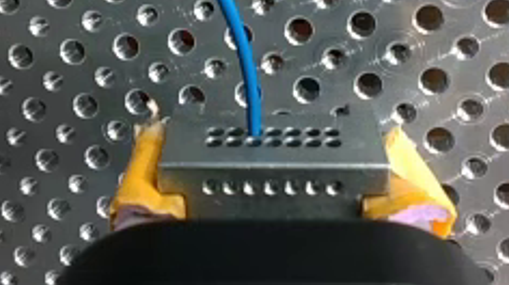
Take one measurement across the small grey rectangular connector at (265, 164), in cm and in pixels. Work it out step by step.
Real size ≈ 4.3 cm
Opposite edges: (160, 164), (387, 164)
Apparent size = 387 − 160 = 227 px
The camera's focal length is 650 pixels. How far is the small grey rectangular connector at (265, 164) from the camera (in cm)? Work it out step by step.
Depth = focal length × real size / apparent size = 650 × 4.3 / 227 = 12.3 cm
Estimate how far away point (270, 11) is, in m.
0.207
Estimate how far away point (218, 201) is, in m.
0.126
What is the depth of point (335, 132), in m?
0.131
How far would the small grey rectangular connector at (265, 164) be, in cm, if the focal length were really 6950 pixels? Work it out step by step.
Depth = focal length × real size / apparent size = 6950 × 4.3 / 227 = 131.7 cm
